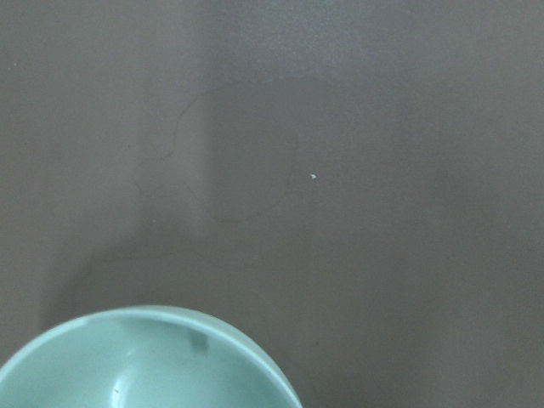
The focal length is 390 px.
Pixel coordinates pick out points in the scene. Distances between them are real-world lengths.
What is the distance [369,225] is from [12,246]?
182 millimetres

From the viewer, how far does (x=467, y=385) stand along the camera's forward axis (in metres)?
0.193

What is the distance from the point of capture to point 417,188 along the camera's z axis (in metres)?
0.193

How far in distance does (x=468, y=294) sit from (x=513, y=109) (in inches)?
3.67

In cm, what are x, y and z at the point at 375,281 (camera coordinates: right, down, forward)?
(5.1, 3.9, 19.4)

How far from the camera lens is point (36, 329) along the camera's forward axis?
201mm

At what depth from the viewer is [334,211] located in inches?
7.64

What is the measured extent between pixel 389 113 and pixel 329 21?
0.177 ft

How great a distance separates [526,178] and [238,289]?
152 mm

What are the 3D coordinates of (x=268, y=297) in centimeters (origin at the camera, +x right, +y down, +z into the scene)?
(-0.2, 4.7, 19.6)

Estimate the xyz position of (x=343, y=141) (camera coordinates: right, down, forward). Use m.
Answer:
(0.035, -0.030, 0.193)

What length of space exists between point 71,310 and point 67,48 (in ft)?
0.437

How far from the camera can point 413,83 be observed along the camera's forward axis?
19.1 centimetres

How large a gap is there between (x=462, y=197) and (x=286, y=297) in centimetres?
9.9

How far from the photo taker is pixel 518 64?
19.0cm

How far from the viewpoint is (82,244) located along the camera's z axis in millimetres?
199

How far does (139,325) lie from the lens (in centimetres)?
18.3

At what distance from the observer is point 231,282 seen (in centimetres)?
19.6
